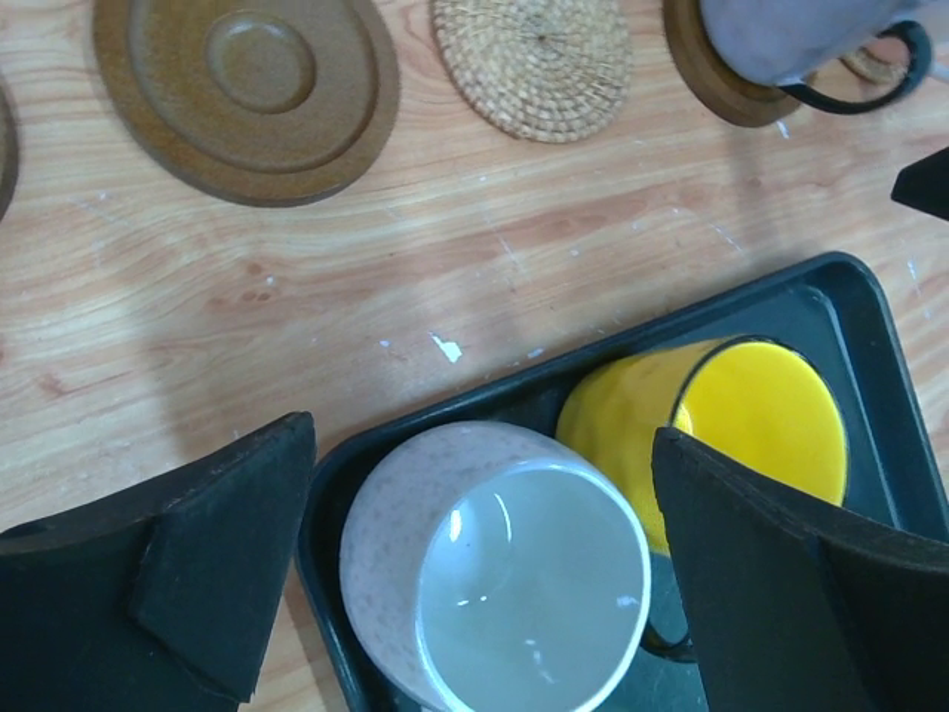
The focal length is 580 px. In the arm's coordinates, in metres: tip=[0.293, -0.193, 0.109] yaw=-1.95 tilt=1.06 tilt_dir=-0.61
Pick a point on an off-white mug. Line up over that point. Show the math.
Off-white mug: pixel (497, 571)
Spot straight below the gripper: (429, 434)
Offset right in the image: about 0.043 m
Offset up in the image: about -0.055 m
Image right, in the arm's axes = (cos(yaw), sin(yaw)) = (cos(-1.95), sin(-1.95)) = (-0.370, -0.929)
Image up, in the arm's axes = (-sin(yaw), cos(yaw)) = (0.929, -0.370)
Move = offset right * image right + offset up * image up = 0.043 * (-0.370, -0.929) + (-0.055) * (0.929, -0.370) = (-0.067, -0.020) m
New position = tip + move = (0.293, -0.193) + (-0.067, -0.020) = (0.226, -0.213) m
Length of the move = sqrt((-0.067)^2 + (-0.020)^2) = 0.070 m
Lined up before moving (within 0.02 m)? 0.070 >= 0.02, so no
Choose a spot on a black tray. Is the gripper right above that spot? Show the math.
Black tray: pixel (875, 371)
Spot straight below the gripper: (429, 434)
Offset right in the image: about 0.285 m
Offset up in the image: about 0.046 m
Image right, in the arm's axes = (cos(yaw), sin(yaw)) = (cos(-1.95), sin(-1.95)) = (-0.370, -0.929)
Image up, in the arm's axes = (-sin(yaw), cos(yaw)) = (0.929, -0.370)
Move = offset right * image right + offset up * image up = 0.285 * (-0.370, -0.929) + 0.046 * (0.929, -0.370) = (-0.063, -0.282) m
New position = tip + move = (0.293, -0.193) + (-0.063, -0.282) = (0.230, -0.475) m
Length of the move = sqrt((-0.063)^2 + (-0.282)^2) = 0.289 m
Lined up (within 0.02 m)? 0.289 >= 0.02, so no
